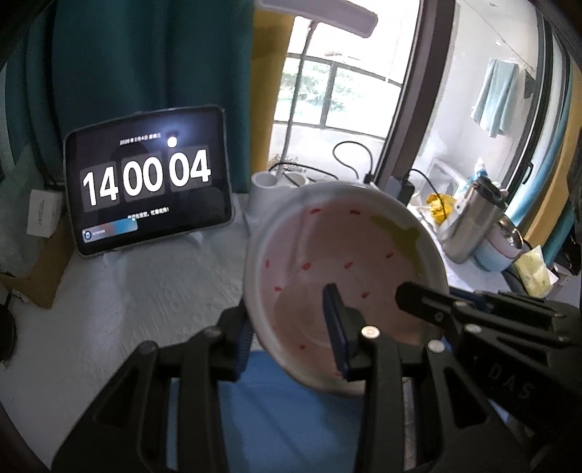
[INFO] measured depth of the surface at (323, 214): 6 inches.
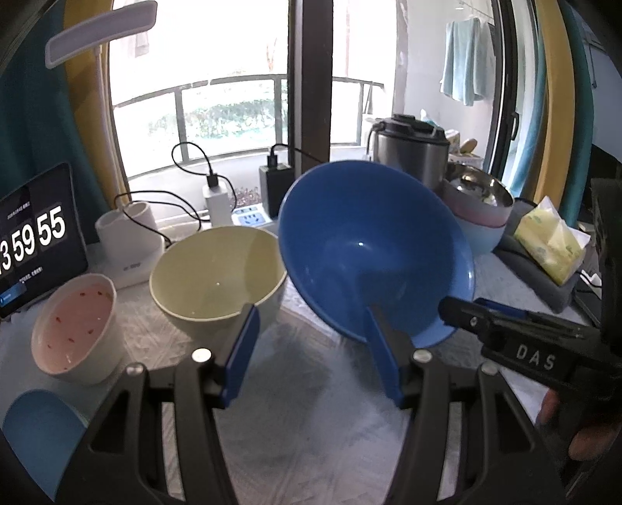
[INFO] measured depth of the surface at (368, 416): 5 inches.
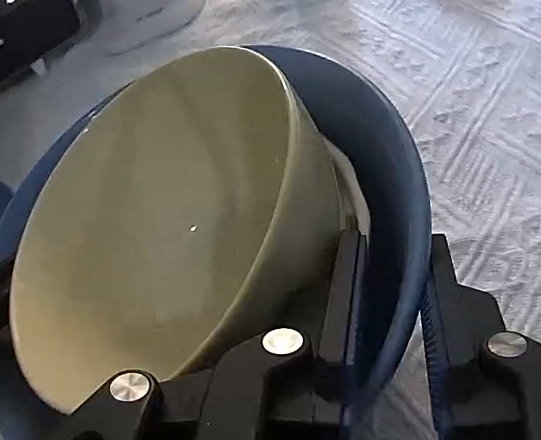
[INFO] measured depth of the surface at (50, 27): 17 inches.
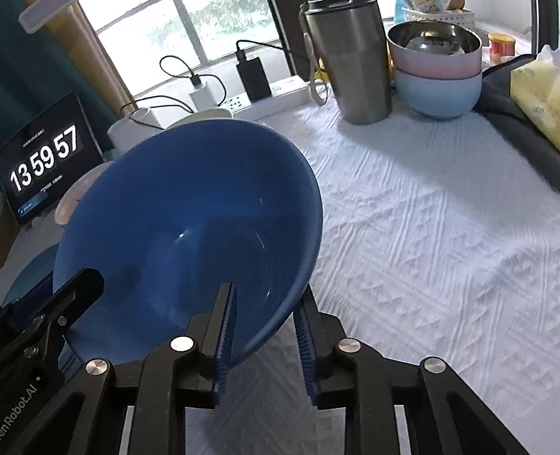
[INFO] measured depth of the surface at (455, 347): 6 inches.
